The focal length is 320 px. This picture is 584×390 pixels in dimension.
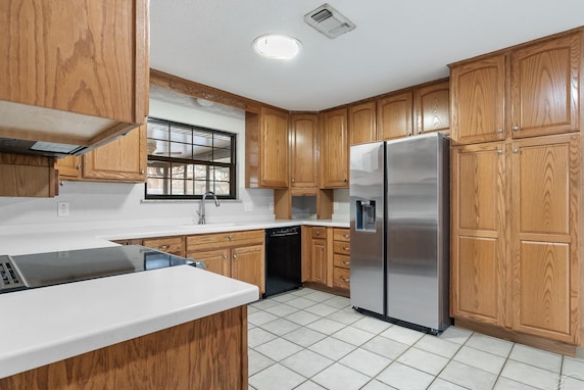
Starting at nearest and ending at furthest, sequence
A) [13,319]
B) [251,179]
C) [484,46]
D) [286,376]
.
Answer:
1. [13,319]
2. [286,376]
3. [484,46]
4. [251,179]

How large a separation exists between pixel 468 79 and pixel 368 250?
67.5 inches

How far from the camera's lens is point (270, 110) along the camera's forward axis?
12.9 feet

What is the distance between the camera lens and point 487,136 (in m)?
2.50

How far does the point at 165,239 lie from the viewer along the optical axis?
2.66 meters

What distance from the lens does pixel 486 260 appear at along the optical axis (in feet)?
8.15

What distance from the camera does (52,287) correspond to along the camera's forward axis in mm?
894

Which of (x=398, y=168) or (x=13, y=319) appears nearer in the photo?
(x=13, y=319)

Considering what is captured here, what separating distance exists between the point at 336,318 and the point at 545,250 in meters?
1.77

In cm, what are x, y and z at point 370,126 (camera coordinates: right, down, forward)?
(90, -79, 364)

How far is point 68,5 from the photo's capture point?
0.63 m

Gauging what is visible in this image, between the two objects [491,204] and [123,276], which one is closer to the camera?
[123,276]

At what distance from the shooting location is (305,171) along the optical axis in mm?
4164

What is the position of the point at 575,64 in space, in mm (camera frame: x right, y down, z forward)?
(1957, -898, 2137)

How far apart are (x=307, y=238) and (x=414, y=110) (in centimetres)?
184

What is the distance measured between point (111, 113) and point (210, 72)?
253 centimetres

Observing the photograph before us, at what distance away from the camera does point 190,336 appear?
0.76 m

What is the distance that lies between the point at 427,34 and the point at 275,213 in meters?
2.77

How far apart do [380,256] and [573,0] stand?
2.19 meters

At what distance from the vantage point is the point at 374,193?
2947mm

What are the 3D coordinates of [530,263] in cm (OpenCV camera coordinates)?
(178, 51, 229)

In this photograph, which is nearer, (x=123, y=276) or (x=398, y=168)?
(x=123, y=276)

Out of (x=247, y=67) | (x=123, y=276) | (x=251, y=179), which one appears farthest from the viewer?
(x=251, y=179)
